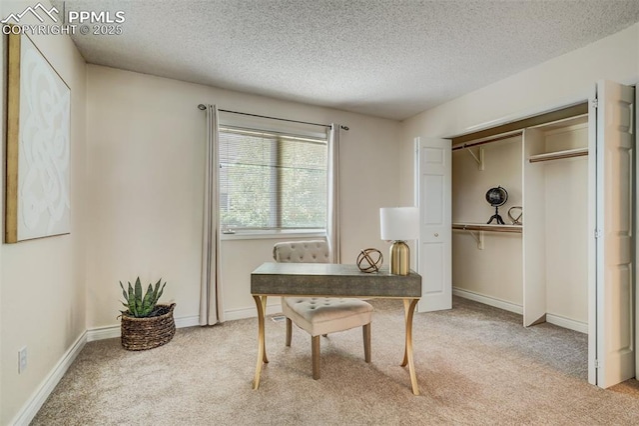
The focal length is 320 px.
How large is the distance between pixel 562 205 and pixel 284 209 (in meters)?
3.14

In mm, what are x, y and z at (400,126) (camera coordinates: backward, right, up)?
(-4824, 1242, 1318)

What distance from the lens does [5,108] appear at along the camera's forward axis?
1.61 m

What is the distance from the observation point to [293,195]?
4004 mm

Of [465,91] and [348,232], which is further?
[348,232]

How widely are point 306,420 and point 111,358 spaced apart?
182 cm

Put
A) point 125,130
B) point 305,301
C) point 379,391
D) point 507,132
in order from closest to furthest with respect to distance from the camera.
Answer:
point 379,391 → point 305,301 → point 125,130 → point 507,132

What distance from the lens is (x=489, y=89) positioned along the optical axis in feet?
11.4

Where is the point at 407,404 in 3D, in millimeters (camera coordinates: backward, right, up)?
(-1957, 547, -1184)

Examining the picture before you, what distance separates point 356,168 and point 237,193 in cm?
170

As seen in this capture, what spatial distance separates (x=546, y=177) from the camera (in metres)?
3.58

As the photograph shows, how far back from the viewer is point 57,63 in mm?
2254

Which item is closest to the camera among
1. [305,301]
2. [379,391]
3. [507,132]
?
[379,391]

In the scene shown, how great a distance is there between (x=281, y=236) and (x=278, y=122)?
140cm

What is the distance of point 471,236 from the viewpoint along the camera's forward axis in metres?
4.60

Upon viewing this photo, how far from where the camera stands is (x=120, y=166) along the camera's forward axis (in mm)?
3096

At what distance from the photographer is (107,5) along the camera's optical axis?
2174 millimetres

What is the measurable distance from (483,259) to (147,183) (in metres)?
4.31

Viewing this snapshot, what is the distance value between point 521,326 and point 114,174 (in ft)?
14.7

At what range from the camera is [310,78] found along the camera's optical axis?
331cm

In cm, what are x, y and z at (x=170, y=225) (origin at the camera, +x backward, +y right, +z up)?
(-331, -156, -13)

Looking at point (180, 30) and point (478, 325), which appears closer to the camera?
point (180, 30)

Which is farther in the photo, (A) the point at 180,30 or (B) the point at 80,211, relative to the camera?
(B) the point at 80,211
